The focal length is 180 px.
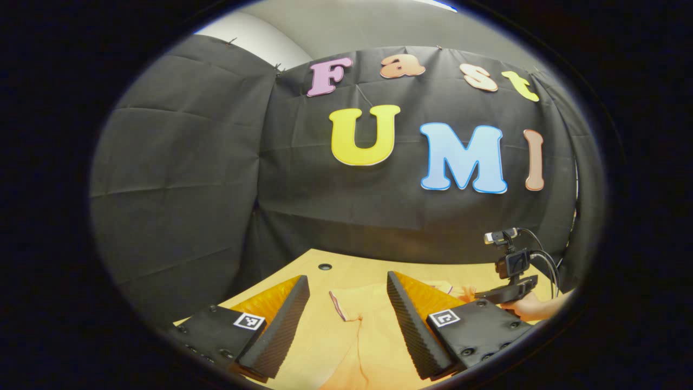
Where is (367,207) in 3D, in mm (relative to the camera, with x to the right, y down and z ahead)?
(92, 36, 782)

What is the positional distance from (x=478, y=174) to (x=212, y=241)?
1.36 m

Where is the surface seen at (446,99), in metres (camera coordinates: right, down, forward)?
(0.505, -0.579, 0.626)

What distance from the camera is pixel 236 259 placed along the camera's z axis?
84.8cm

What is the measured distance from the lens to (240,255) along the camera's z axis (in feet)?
2.92

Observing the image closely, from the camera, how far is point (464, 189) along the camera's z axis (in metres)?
0.62

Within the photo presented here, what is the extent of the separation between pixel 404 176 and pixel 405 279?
667 millimetres

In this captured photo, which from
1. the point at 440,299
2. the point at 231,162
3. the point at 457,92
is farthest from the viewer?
the point at 231,162

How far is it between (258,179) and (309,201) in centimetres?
43.7

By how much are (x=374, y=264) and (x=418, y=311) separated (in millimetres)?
702

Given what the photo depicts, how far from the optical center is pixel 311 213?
2.873ft

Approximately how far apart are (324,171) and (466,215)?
0.72 metres

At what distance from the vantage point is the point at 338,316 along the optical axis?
384 mm

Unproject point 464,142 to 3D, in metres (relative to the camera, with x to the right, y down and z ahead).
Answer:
(0.535, -0.304, 0.618)

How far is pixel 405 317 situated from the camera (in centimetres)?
8.1

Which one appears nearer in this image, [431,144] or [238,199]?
[431,144]

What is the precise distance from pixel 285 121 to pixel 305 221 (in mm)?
740

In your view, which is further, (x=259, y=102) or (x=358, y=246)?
(x=259, y=102)

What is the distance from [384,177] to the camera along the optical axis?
0.76 meters

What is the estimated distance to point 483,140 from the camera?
0.57 meters

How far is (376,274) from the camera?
63.3 centimetres

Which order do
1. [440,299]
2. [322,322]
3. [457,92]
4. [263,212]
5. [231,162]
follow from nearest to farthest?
[440,299] < [322,322] < [457,92] < [231,162] < [263,212]
